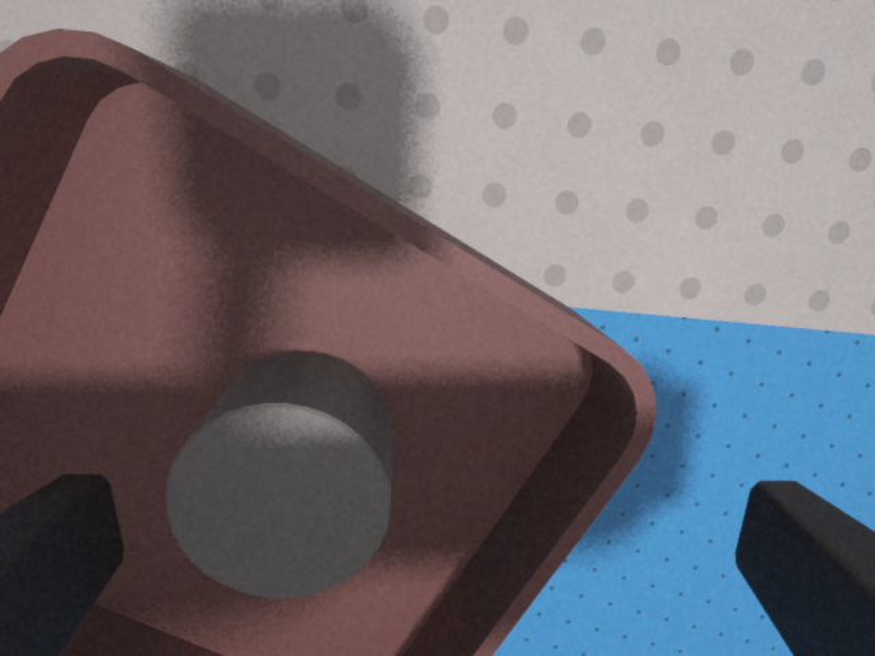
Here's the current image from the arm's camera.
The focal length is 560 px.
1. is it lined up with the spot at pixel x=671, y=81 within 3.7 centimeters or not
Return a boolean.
False
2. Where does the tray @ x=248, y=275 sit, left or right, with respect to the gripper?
Left.
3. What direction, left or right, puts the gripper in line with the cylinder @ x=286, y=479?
Left.
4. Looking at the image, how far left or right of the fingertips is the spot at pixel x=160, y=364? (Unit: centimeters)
5.5 centimeters left.
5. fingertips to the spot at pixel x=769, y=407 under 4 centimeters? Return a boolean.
False
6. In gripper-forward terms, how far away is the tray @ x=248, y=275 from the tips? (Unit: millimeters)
33 millimeters.
